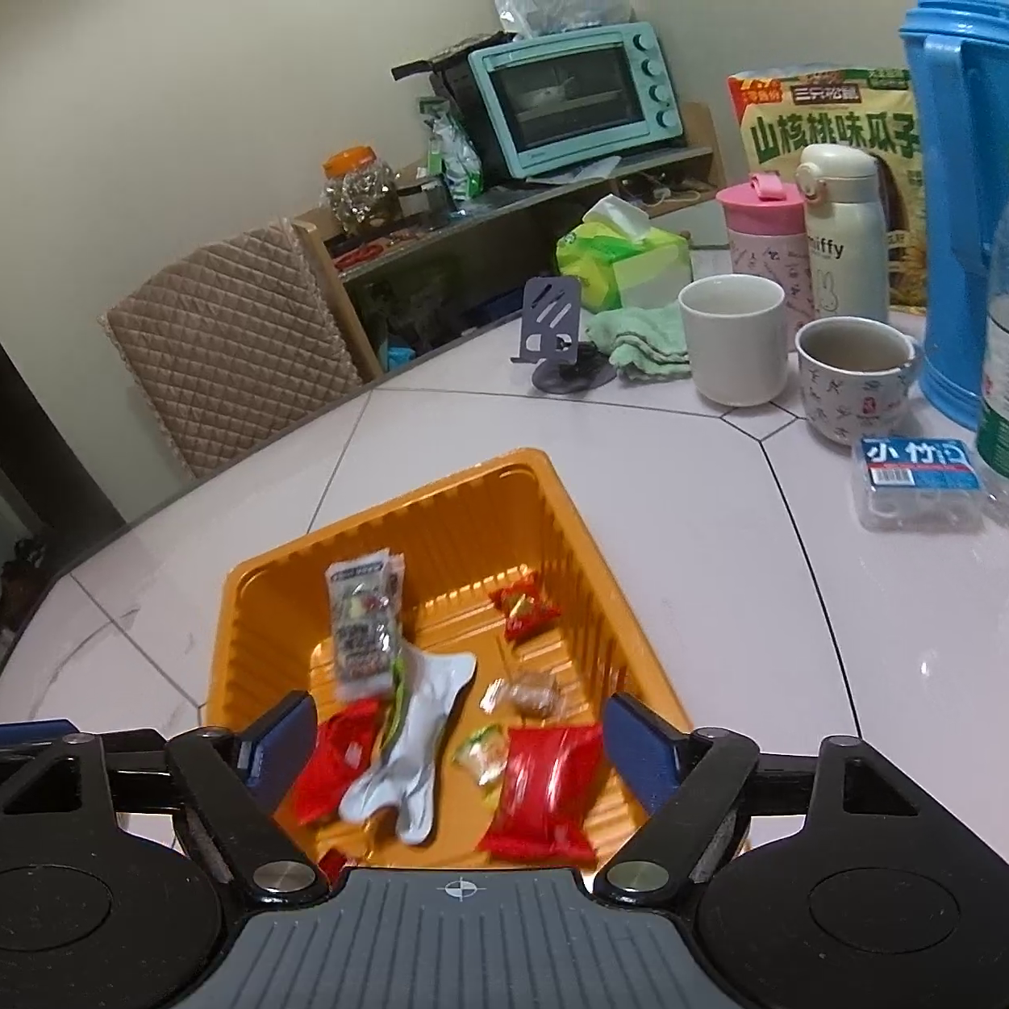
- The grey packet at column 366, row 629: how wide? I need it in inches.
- 1.7in.
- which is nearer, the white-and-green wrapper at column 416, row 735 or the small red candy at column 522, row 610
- The white-and-green wrapper.
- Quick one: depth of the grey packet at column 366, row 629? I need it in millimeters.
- 336mm.
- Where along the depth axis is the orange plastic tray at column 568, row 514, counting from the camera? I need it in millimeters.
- 304mm.
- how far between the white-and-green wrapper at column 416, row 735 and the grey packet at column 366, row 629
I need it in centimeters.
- 7.3cm.
